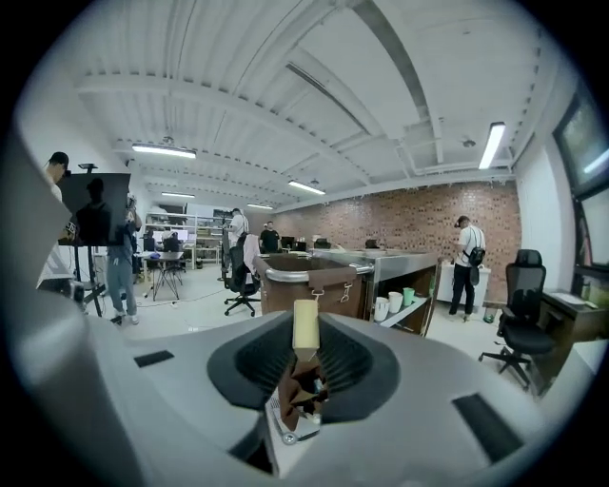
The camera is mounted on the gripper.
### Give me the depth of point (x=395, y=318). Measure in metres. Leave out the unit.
0.58

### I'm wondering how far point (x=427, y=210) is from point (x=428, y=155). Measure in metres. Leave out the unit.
1.13

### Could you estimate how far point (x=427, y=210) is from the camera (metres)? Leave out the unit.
2.46

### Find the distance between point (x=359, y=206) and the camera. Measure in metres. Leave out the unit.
3.84

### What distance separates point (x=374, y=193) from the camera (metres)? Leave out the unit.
3.48

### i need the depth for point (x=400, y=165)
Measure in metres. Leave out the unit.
2.61

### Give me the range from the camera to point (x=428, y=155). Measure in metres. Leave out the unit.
1.91

